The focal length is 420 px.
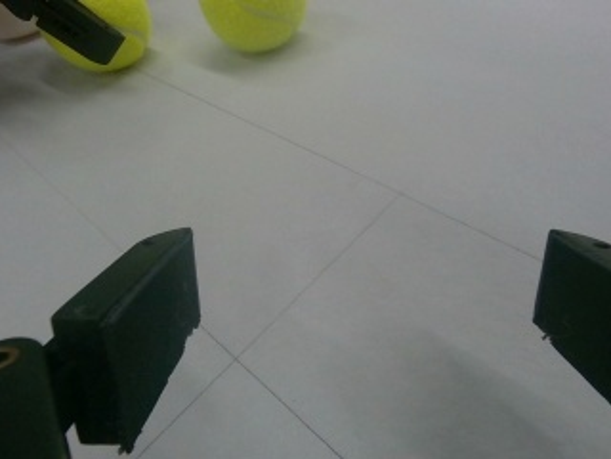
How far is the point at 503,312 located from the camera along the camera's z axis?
0.437ft

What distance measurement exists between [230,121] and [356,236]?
0.11 meters

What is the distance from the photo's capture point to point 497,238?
6.01 inches

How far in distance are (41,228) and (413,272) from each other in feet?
0.55

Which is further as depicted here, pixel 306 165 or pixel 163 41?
pixel 163 41

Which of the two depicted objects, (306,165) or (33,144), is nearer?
(306,165)

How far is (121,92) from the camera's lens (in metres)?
0.27

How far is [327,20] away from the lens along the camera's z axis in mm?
299

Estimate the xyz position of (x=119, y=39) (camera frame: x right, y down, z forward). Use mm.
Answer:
(-110, -113, 250)

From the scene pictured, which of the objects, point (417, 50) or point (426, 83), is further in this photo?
point (417, 50)

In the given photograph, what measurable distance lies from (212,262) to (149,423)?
0.06m

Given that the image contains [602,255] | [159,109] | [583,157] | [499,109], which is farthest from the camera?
[159,109]

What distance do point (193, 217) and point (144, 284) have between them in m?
0.12

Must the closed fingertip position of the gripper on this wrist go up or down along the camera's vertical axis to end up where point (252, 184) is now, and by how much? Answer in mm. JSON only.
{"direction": "up", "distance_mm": 27}

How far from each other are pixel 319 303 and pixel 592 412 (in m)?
0.09

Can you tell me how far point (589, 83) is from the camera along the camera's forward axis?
206 mm

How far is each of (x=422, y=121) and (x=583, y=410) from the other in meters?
0.14

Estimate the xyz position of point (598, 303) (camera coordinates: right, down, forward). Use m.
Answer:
(0.055, 0.014, 0.074)

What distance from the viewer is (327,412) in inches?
4.81

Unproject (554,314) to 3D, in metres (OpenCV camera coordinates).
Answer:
(0.054, 0.018, 0.087)

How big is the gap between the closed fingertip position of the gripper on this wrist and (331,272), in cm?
4.5

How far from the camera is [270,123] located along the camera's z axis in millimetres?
224

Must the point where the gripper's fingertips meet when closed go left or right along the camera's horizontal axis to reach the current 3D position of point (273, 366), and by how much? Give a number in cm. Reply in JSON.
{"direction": "left", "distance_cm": 2.5}

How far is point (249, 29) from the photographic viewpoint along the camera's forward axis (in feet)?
0.81

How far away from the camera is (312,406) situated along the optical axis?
0.407ft

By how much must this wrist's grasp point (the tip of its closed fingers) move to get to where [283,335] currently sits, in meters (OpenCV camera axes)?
(-0.022, 0.029, 0.030)

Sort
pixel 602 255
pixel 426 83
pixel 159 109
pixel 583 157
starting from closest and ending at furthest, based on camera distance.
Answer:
pixel 602 255 → pixel 583 157 → pixel 426 83 → pixel 159 109
